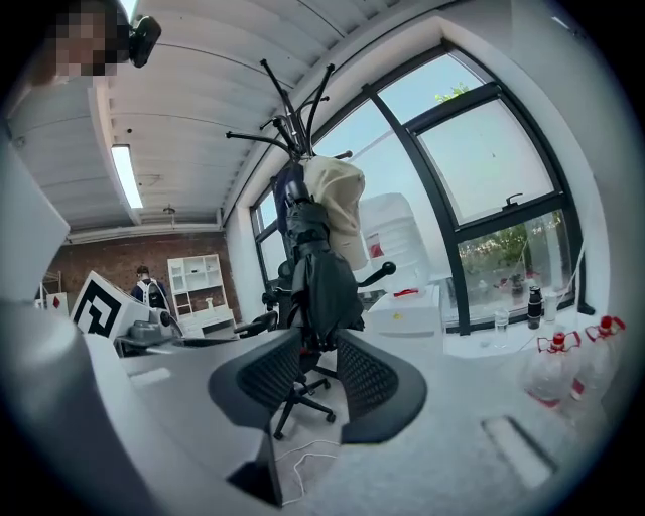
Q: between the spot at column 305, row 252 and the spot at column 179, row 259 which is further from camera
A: spot at column 179, row 259
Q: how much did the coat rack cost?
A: can't tell from the photo
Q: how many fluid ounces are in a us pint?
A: 16 fluid ounces
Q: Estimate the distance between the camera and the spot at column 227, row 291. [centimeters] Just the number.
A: 294.1
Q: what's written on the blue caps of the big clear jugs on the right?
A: the caps on those jugs are red, not blue, and no writing on them is readable.
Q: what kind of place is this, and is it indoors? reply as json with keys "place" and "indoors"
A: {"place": "office or workshop", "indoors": true}
